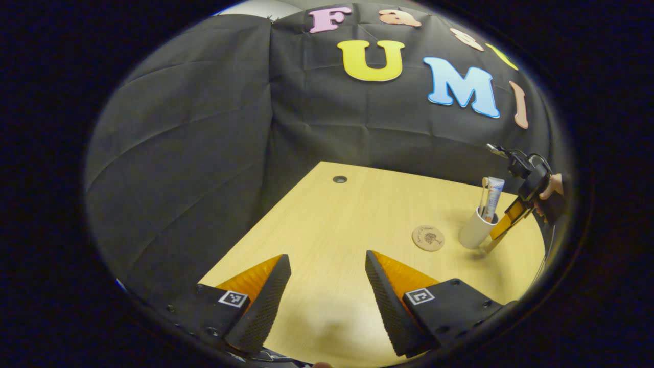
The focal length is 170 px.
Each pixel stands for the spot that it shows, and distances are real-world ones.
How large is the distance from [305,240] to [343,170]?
453 millimetres

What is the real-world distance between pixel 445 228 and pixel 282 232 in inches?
18.49

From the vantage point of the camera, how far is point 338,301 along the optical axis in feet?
0.776

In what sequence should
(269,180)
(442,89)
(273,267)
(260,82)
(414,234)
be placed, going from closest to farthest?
(273,267) < (414,234) < (442,89) < (260,82) < (269,180)

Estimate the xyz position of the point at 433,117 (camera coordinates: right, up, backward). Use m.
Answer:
(0.516, 0.388, -0.603)

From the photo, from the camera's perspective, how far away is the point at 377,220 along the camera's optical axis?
1.462ft

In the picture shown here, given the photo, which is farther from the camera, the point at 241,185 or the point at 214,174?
the point at 241,185

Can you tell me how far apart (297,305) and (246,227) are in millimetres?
694

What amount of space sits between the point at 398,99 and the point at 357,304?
89.5 centimetres

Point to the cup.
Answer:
(472, 232)

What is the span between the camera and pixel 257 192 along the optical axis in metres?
0.880

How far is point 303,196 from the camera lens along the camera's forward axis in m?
0.549

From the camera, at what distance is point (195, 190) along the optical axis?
486 mm

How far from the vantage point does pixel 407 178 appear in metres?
0.671

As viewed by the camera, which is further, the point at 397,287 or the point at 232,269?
the point at 232,269

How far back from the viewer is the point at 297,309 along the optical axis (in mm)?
215

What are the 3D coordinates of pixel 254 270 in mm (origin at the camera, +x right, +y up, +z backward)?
(-57, -74, -104)

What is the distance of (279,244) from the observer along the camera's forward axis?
1.181 ft
